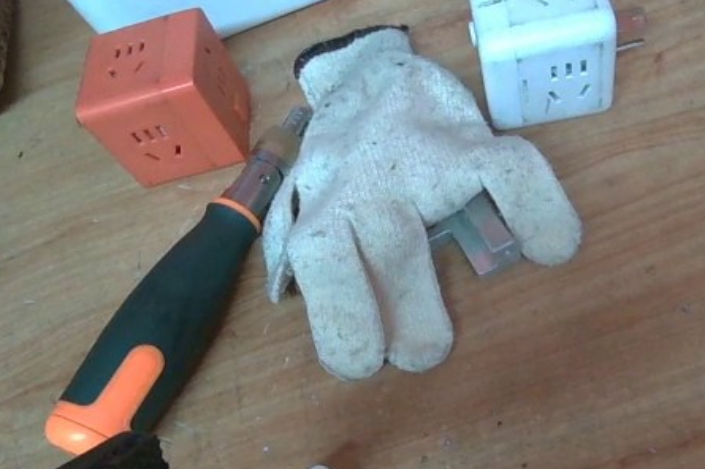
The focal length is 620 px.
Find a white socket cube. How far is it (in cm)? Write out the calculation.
Pixel: (544, 21)
Edge pixels: (478, 54), (614, 25)
Apparent size = sqrt((614 - 478)^2 + (54 - 25)^2) = 139 px
Physical size ≈ 5.7 cm
Distance from the camera = focal length * physical size / apparent size = 620 * 5.7 / 139 = 25.4 cm
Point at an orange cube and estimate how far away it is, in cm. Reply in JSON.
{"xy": [163, 92], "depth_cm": 27.7}
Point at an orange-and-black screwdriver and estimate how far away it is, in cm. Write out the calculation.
Pixel: (146, 354)
Edge pixels: (158, 261), (225, 306)
Apparent size = sqrt((225 - 158)^2 + (306 - 261)^2) = 81 px
Physical size ≈ 3.3 cm
Distance from the camera = focal length * physical size / apparent size = 620 * 3.3 / 81 = 25.3 cm
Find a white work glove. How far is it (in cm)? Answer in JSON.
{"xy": [400, 148], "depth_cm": 24.8}
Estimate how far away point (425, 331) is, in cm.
24.6
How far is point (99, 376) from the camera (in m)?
0.23
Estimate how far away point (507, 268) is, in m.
0.26
